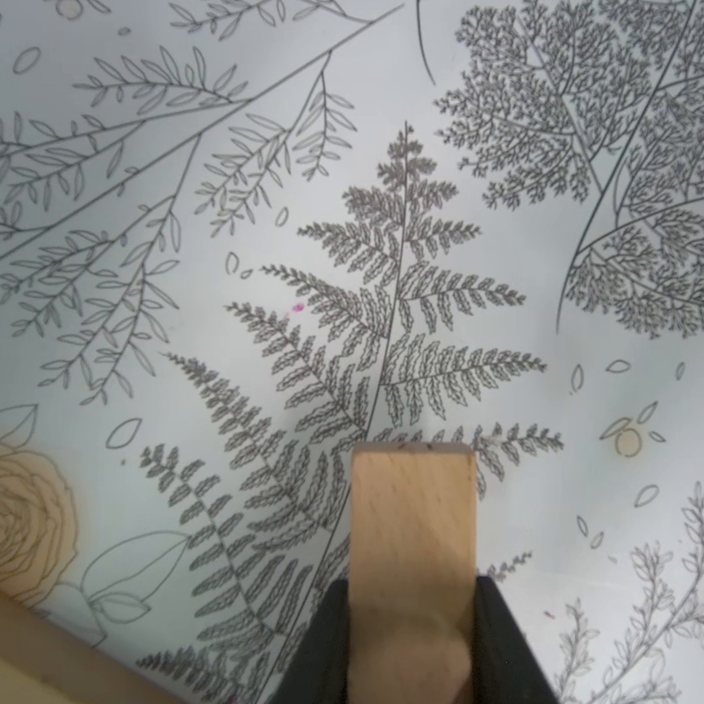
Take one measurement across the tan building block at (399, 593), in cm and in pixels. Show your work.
Actual span ~ 2.5 cm
Edge pixels: (348, 593), (474, 595)
Span in the image = sqrt((474 - 348)**2 + (595 - 593)**2) = 126 px
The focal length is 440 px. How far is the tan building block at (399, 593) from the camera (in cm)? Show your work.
Depth = focal length * actual span / span in the image = 440 * 2.5 / 126 = 8.7 cm
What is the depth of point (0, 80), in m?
0.11
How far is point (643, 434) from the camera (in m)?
0.12
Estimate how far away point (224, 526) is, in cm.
10.7
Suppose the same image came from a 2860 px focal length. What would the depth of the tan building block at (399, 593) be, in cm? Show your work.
Depth = focal length * actual span / span in the image = 2860 * 2.5 / 126 = 56.7 cm
